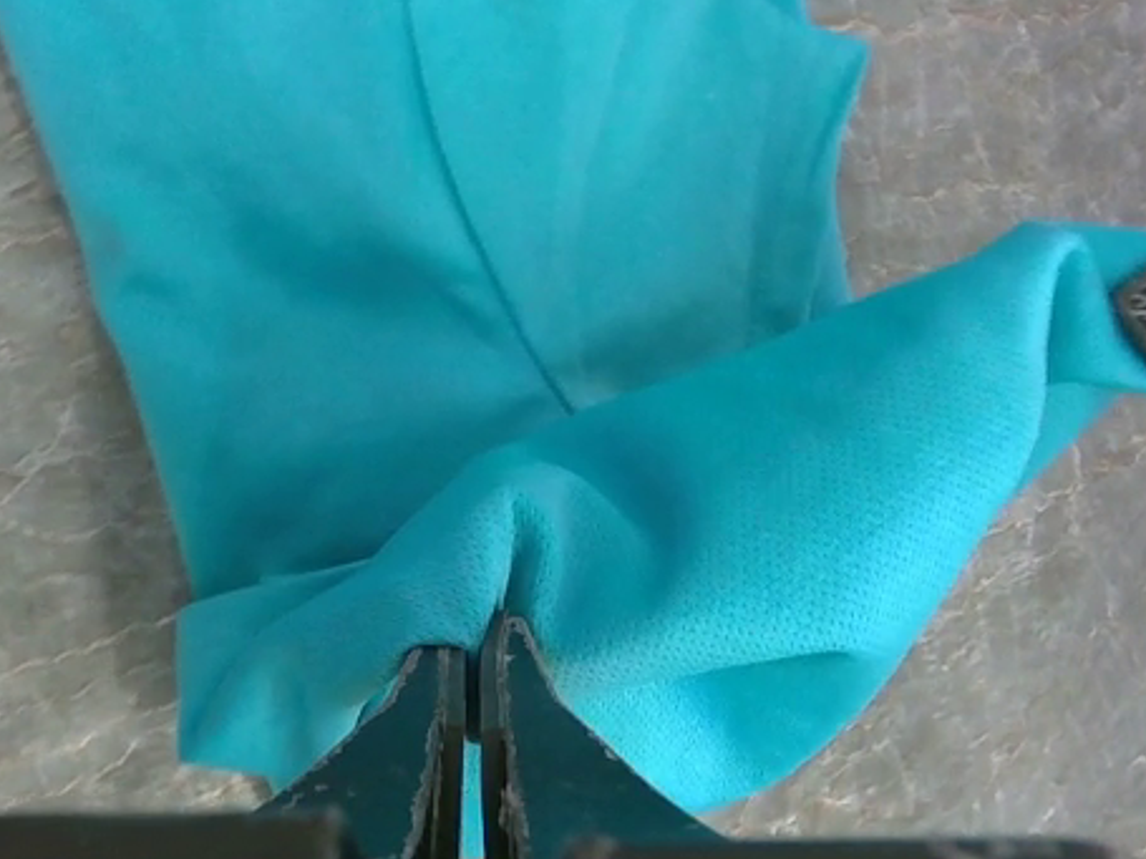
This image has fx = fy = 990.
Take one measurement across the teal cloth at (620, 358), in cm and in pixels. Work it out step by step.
Real size ≈ 19.9 cm
Edge pixels: (124, 358), (1137, 358)
Size in the image = 1137 − 124 = 1013 px
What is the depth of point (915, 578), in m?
0.158
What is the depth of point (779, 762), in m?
0.176
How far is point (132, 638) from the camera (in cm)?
21.7
